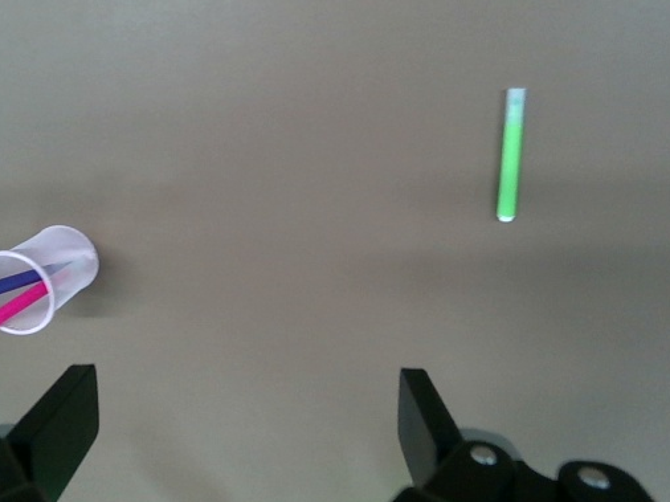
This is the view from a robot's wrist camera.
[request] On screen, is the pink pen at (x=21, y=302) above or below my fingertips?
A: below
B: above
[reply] B: above
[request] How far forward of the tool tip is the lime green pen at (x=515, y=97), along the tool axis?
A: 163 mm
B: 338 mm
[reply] B: 338 mm
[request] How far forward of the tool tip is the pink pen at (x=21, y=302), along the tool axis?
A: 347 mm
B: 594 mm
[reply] A: 347 mm
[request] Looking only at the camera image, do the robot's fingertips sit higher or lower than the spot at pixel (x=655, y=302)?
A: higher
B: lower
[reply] B: lower
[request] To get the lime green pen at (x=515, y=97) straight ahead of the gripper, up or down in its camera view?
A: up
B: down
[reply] A: up
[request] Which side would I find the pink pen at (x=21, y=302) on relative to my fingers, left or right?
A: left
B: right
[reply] A: left
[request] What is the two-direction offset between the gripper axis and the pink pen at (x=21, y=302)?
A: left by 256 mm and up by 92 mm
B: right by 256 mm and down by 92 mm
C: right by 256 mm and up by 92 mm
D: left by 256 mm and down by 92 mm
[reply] D: left by 256 mm and down by 92 mm
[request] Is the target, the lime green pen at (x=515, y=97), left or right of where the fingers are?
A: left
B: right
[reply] B: right
